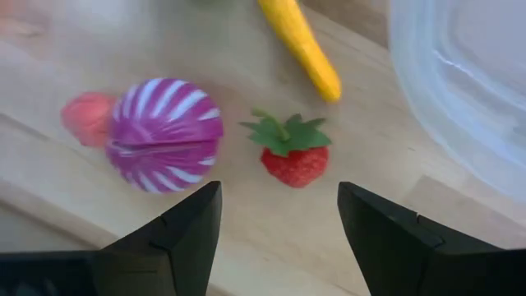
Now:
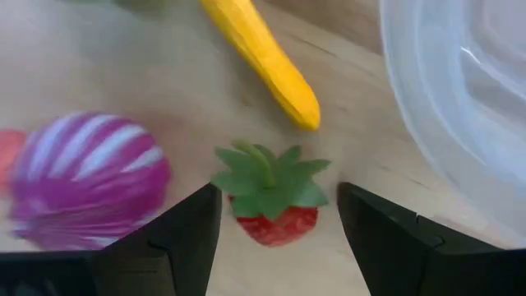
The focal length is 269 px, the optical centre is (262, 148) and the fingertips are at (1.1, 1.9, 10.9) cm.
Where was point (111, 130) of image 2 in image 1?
[187, 91]
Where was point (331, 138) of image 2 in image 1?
[349, 110]
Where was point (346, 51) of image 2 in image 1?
[362, 45]
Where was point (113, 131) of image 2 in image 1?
[189, 92]
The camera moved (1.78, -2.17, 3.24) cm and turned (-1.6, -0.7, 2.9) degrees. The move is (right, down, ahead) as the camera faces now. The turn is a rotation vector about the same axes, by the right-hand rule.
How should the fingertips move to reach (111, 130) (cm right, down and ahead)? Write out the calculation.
Match in image 1: (187, 91)
Lens distortion: small
With the camera's turn undone = (187, 91) rotated by (1.6, 0.7, -2.9) degrees = (187, 87)
Shift in x = 187 - 111 = 76 px
Pixels from centre = 187 - 262 = -75 px
Depth = (focal length · move right - pixels from centre · move ahead) / shift = (269 · 1.78 - (-75) · 3.24) / 76 = (478.82 - (-243)) / 76 = 721.82 / 76 = 9.5 cm
Right of the camera = (x - centre x) · depth / focal length = (111 - 262) · 9.5 / 269 = -5.3 cm
Down from the camera = (y - centre y) · depth / focal length = (130 - 148) · 9.5 / 269 = -0.6 cm
From the fingertips = (right, down, depth) - fingertips = (-5.3, -0.6, 9.5) - (1.1, 1.9, 10.9) = (-6.4, -2.5, -1.4) cm
Would the fingertips close on that exact spot? no
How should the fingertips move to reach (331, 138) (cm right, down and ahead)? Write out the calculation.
Match in image 1: (349, 110)
Lens distortion: small
With the camera's turn undone = (349, 110) rotated by (1.6, 0.7, -2.9) degrees = (351, 98)
Shift in y = 98 - 138 = -40 px
Pixels from centre = 98 - 148 = -50 px
Depth = (focal length · move down - pixels from centre · move ahead) / shift = (269 · (-2.17) - (-50) · 3.24) / (-40) = (-583.73 - (-162)) / (-40) = -421.73 / (-40) = 10.5 cm
Right of the camera = (x - centre x) · depth / focal length = (331 - 262) · 10.5 / 269 = 2.7 cm
Down from the camera = (y - centre y) · depth / focal length = (138 - 148) · 10.5 / 269 = -0.4 cm
From the fingertips = (right, down, depth) - fingertips = (2.7, -0.4, 10.5) - (1.1, 1.9, 10.9) = (1.6, -2.3, -0.4) cm
Would the fingertips close on that exact spot? no
